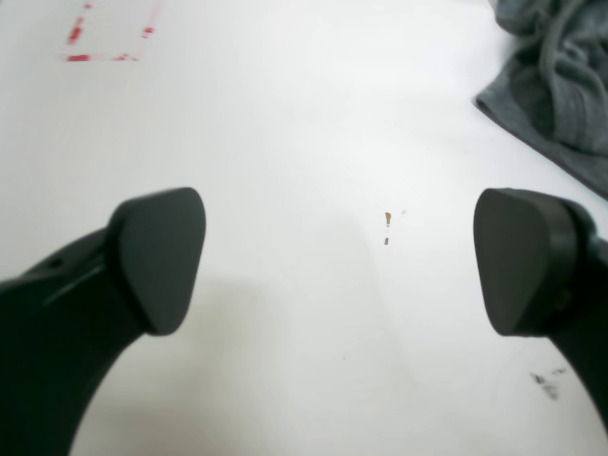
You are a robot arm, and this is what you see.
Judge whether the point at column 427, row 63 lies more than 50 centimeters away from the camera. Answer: No.
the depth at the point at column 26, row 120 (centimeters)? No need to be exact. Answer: 33 centimeters or so.
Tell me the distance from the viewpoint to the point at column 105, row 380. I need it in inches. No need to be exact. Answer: I'd say 8 inches.
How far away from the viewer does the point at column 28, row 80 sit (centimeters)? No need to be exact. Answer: Approximately 35 centimeters.
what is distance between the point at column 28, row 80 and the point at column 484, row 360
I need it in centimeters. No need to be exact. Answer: Looks like 45 centimeters.
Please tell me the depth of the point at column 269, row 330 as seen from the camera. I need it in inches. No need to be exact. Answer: 8 inches.
